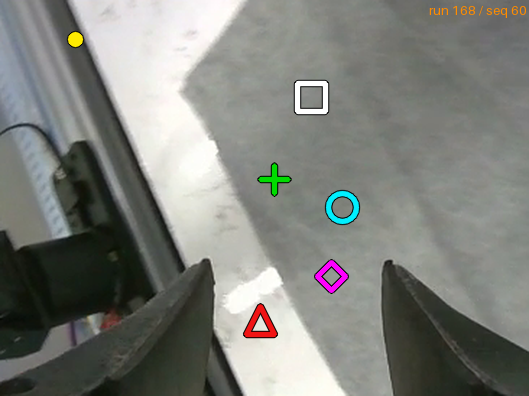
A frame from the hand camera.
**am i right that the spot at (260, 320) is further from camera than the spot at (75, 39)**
nope

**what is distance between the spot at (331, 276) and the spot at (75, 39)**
0.299 metres

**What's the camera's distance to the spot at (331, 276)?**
0.298 metres

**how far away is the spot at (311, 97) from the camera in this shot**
0.288 metres

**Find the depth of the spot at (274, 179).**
0.317 metres

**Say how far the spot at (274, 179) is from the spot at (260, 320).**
0.091 metres

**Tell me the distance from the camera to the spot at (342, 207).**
0.284 metres

